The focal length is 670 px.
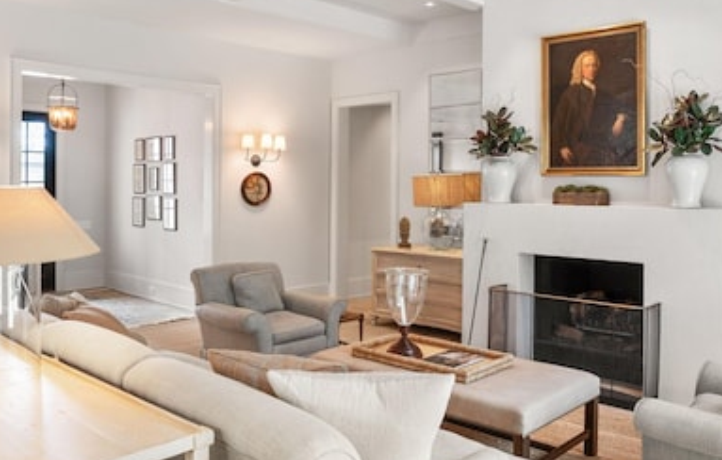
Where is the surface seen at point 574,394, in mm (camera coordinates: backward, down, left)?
(-3019, 753, -975)

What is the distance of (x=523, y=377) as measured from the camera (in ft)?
10.1

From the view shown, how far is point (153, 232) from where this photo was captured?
26.2 ft

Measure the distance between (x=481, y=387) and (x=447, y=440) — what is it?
0.68m

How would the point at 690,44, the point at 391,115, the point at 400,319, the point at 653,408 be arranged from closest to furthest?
the point at 653,408, the point at 400,319, the point at 690,44, the point at 391,115

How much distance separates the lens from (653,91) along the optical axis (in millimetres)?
4208

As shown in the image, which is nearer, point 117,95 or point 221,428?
point 221,428

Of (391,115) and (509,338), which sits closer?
(509,338)

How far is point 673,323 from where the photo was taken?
13.2ft

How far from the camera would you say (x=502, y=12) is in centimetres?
495

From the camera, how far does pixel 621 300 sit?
178 inches

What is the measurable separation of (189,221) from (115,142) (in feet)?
7.18

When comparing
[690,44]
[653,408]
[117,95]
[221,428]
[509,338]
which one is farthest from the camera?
[117,95]

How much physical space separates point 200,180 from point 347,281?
1985 mm

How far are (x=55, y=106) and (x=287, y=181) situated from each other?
2.27 m

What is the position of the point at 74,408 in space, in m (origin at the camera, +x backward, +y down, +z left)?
(-1.90, 0.47, 0.75)

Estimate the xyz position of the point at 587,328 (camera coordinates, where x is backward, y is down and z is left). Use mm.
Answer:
(-4311, 649, -1485)

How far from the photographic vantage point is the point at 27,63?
5478 mm

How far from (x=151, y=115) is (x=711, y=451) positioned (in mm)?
7143

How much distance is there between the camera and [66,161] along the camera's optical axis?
870 cm

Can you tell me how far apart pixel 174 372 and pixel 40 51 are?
4.46m

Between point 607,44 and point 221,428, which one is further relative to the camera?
point 607,44

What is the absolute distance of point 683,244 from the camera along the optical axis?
395cm
